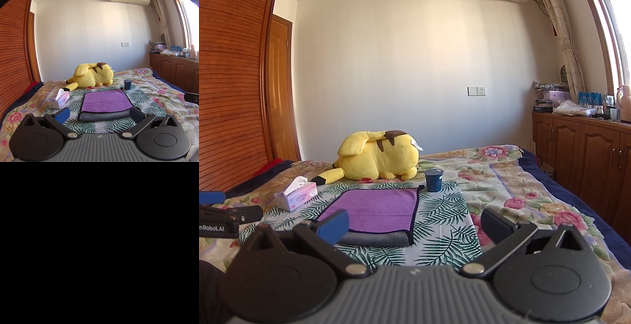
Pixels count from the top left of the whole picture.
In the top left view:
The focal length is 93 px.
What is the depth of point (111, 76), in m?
0.86
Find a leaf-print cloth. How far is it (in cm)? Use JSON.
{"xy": [140, 98], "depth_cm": 54.9}
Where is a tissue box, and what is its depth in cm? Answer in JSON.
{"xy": [58, 100], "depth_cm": 50.0}
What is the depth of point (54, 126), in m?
0.07
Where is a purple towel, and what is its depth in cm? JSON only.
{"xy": [105, 100], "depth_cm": 56.1}
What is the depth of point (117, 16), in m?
1.50
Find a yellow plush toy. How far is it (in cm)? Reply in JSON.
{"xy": [93, 76], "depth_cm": 85.2}
